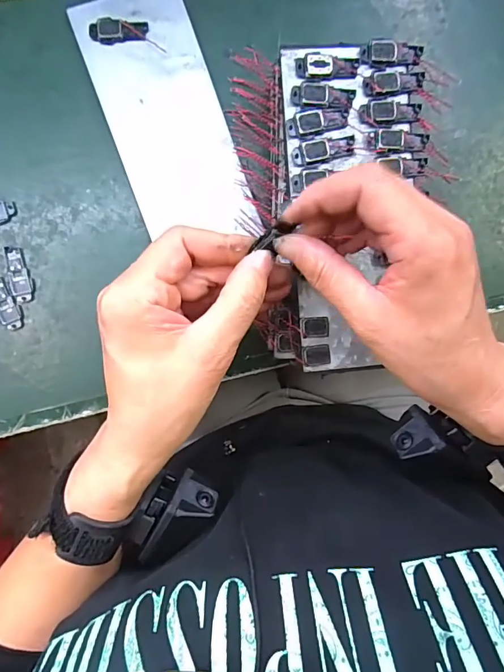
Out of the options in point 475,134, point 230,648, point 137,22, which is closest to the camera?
point 230,648

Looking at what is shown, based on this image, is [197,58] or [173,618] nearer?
[173,618]

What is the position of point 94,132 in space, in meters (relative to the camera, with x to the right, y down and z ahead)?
(-0.112, -0.145, 0.310)

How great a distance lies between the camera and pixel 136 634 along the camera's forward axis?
19.5 cm

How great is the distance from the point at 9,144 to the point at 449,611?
38.1 centimetres

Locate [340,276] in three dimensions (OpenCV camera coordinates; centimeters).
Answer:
(4.3, -2.9, 21.1)

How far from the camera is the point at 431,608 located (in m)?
0.189

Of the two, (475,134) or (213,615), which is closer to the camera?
(213,615)

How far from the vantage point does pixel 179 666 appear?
182mm

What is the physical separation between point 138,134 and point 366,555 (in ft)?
1.003

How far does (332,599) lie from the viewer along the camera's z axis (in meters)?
0.200

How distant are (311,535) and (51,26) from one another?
0.377 meters

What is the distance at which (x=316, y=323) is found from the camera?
0.275 metres

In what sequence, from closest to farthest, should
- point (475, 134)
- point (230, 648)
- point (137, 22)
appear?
point (230, 648) < point (137, 22) < point (475, 134)

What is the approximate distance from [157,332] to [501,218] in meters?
0.295

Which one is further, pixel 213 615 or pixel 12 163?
pixel 12 163

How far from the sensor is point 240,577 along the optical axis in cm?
21.3

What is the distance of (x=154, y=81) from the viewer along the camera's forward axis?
1.020 feet

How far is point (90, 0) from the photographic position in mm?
308

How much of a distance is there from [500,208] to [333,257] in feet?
0.703

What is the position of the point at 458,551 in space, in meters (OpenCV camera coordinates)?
(0.098, 0.102, 0.206)

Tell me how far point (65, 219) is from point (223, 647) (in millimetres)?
281

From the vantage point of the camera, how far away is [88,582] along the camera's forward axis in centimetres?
25.5
